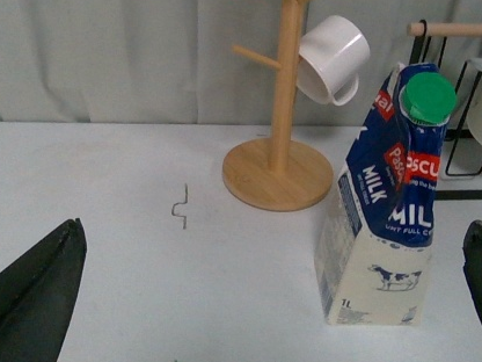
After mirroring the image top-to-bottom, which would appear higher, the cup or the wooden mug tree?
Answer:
the wooden mug tree
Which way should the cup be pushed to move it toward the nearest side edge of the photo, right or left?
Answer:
right
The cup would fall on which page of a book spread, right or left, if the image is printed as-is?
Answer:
right
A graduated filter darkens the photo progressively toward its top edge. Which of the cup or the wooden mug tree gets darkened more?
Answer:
the cup
